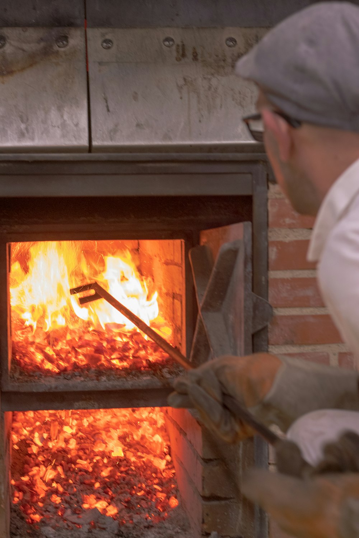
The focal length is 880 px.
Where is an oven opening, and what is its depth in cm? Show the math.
Location: (93, 321)
Edge pixels: (10, 323), (183, 289)
Apparent size = sqrt((183 - 10)^2 + (323 - 289)^2) = 176 px
Actual size: about 49.6 cm
Distance = focal length * actual size / apparent size = 880 * 49.6 / 176 = 248.0 cm
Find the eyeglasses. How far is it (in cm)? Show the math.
Location: (259, 126)
Edge pixels: (247, 126), (301, 121)
Apparent size = sqrt((301 - 247)^2 + (126 - 121)^2) = 54 px
Actual size: about 10.4 cm
Distance = focal length * actual size / apparent size = 880 * 10.4 / 54 = 169.5 cm
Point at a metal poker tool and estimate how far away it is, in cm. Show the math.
Location: (173, 354)
Edge pixels: (83, 285), (280, 440)
Apparent size = sqrt((280 - 83)^2 + (440 - 285)^2) = 251 px
Actual size: about 60.7 cm
Distance = focal length * actual size / apparent size = 880 * 60.7 / 251 = 212.8 cm
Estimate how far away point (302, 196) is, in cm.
154.6
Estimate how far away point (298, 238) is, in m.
2.122
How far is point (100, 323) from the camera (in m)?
2.543
